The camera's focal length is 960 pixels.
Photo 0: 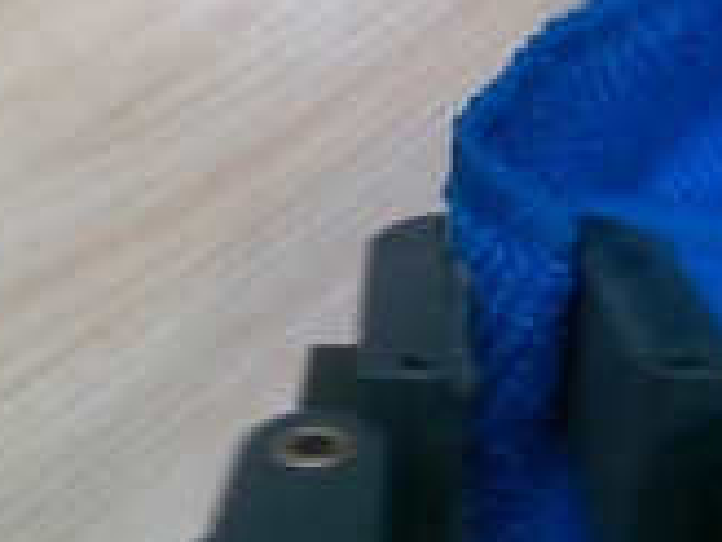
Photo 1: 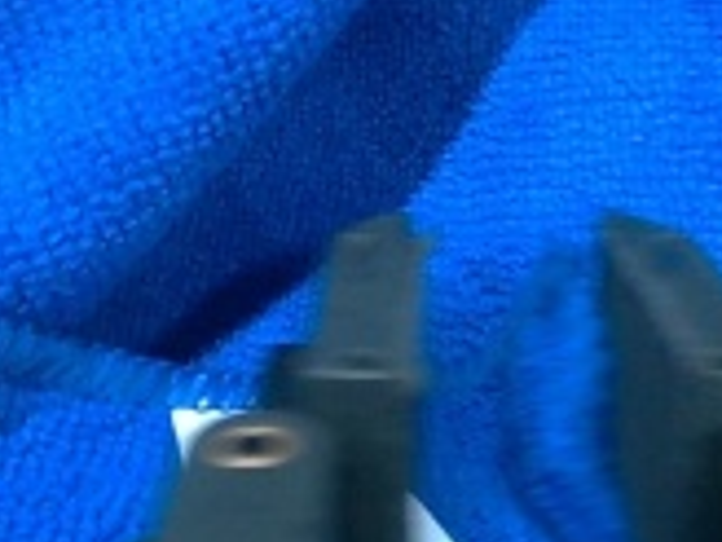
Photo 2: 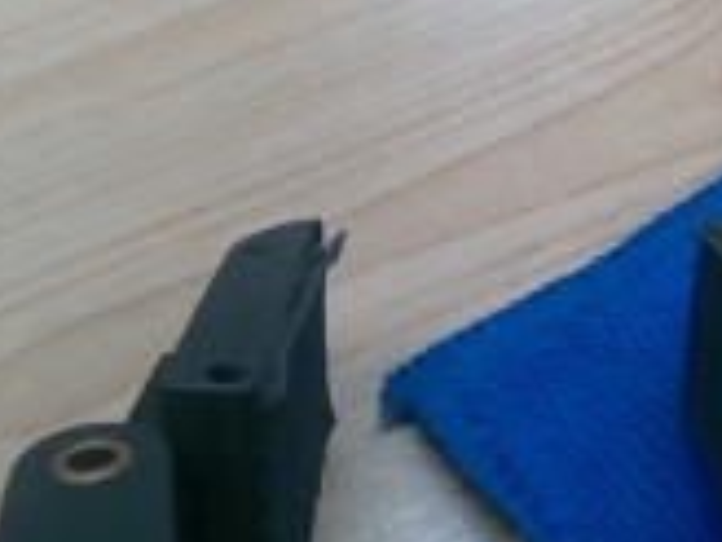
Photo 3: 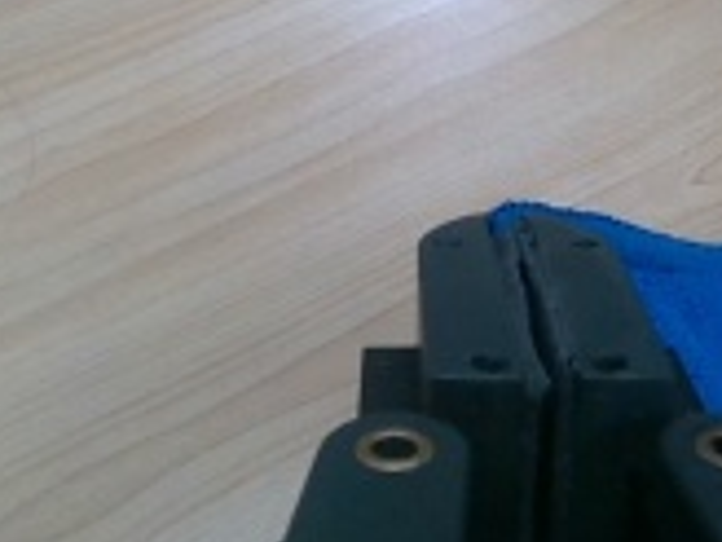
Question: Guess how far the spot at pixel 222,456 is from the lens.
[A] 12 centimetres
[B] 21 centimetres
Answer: [B] 21 centimetres

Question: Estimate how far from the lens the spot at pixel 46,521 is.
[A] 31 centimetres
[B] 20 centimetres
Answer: [B] 20 centimetres

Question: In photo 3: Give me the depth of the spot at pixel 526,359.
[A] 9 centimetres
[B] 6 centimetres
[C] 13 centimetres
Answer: [A] 9 centimetres

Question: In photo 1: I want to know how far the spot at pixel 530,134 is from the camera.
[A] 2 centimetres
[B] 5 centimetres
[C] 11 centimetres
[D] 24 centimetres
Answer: [C] 11 centimetres

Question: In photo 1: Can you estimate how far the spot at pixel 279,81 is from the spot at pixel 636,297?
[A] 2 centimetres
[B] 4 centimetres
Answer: [B] 4 centimetres

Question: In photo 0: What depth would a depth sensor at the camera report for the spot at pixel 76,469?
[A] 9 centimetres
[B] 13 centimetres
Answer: [B] 13 centimetres

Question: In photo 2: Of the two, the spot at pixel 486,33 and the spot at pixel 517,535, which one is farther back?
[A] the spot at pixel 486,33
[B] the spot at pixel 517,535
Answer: [A] the spot at pixel 486,33

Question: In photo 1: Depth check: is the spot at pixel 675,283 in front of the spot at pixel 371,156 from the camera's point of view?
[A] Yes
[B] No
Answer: [A] Yes

